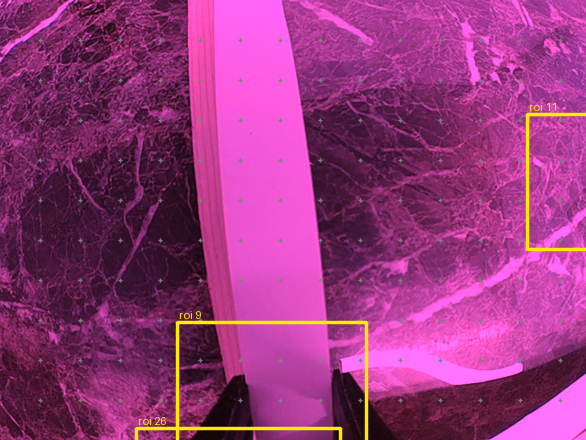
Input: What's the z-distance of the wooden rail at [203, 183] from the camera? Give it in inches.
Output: Approx. 5.0 in.
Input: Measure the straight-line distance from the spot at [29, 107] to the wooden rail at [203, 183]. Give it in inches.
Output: Approx. 5.0 in.
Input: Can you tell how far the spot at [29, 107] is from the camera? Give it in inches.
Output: Approx. 5.2 in.
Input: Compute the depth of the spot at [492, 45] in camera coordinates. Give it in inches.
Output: Approx. 4.8 in.
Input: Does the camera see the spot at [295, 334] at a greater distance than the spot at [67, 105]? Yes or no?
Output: No.
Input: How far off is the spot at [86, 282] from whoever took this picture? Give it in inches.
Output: Approx. 5.1 in.
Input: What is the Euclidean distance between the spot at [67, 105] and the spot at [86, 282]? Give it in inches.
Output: Approx. 3.7 in.
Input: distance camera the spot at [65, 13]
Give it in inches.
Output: Approx. 5.2 in.
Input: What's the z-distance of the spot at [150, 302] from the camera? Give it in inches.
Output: Approx. 5.1 in.
